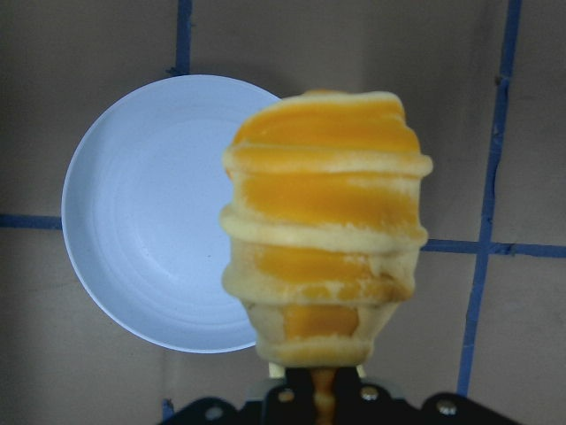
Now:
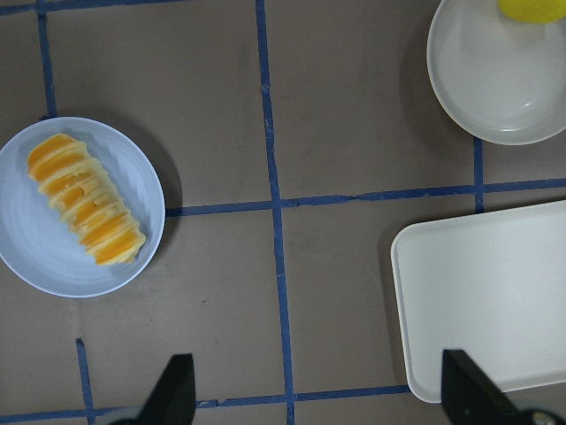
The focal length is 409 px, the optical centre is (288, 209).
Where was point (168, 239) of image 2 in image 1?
hidden
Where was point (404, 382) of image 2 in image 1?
out of view
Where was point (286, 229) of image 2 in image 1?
[490, 285]
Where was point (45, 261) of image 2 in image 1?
[139, 288]
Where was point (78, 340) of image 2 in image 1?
[167, 401]
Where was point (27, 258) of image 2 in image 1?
[114, 280]
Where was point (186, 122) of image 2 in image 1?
hidden
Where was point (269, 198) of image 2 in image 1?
[475, 239]
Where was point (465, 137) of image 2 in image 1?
out of view
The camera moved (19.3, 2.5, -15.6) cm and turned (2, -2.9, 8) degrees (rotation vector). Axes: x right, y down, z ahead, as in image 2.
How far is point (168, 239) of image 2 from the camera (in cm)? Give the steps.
Same point in image 1: hidden, so can't triangulate
Depth by eye ≈ 48.3 cm
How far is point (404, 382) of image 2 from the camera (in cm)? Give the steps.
Same point in image 1: out of view, so can't triangulate
Depth by eye ≈ 50.5 cm
